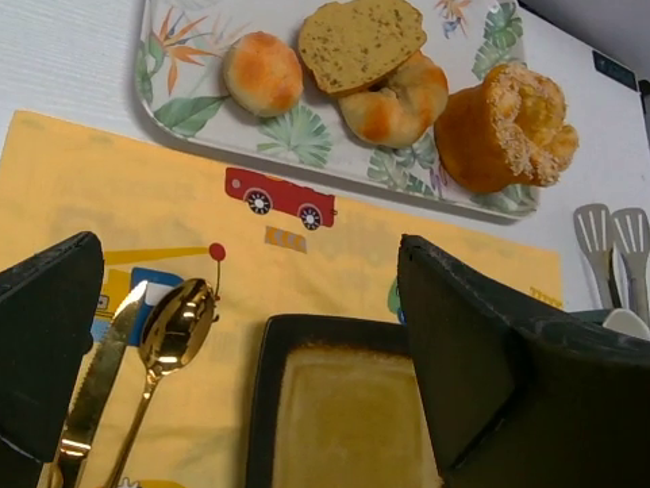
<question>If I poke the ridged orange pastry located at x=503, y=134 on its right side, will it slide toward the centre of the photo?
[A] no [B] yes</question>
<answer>[B] yes</answer>
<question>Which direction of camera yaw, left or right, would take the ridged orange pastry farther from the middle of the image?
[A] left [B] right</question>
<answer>[A] left</answer>
